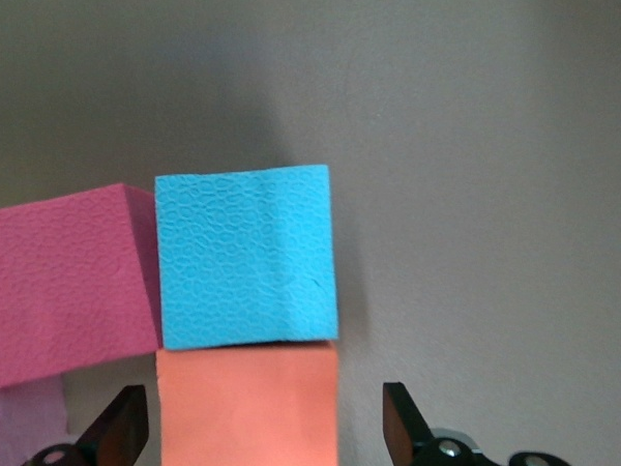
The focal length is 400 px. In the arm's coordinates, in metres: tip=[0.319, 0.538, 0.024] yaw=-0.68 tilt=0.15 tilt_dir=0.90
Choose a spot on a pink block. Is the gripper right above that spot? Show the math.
Pink block: at (63, 268)
Spot straight below the gripper: (266, 389)
Offset right in the image ~ -0.067 m
Offset up in the image ~ 0.051 m
Image right, in the arm's axes = (cos(yaw), sin(yaw)) = (cos(-0.68), sin(-0.68)) = (0.778, -0.629)
Image up, in the arm's axes = (-sin(yaw), cos(yaw)) = (0.629, 0.778)
Move = offset right * image right + offset up * image up = -0.067 * (0.778, -0.629) + 0.051 * (0.629, 0.778) = (-0.020, 0.082) m
Target = tip + move = (0.319, 0.538) + (-0.020, 0.082) = (0.299, 0.620) m
Distance to move = sqrt((-0.020)**2 + 0.082**2) = 0.084 m
Lined up (within 0.02 m)? 0.084 >= 0.02, so no
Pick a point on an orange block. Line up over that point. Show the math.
Orange block: at (249, 424)
Spot straight below the gripper: (266, 389)
Offset right in the image ~ -0.004 m
Offset up in the image ~ -0.002 m
Image right, in the arm's axes = (cos(yaw), sin(yaw)) = (cos(-0.68), sin(-0.68)) = (0.778, -0.629)
Image up, in the arm's axes = (-sin(yaw), cos(yaw)) = (0.629, 0.778)
Move = offset right * image right + offset up * image up = -0.004 * (0.778, -0.629) + (-0.002) * (0.629, 0.778) = (-0.004, 0.001) m
Target = tip + move = (0.319, 0.538) + (-0.004, 0.001) = (0.315, 0.539) m
Distance to move = sqrt((-0.004)**2 + 0.001**2) = 0.004 m
Already lined up (within 0.02 m)? 0.004 < 0.02, so yes
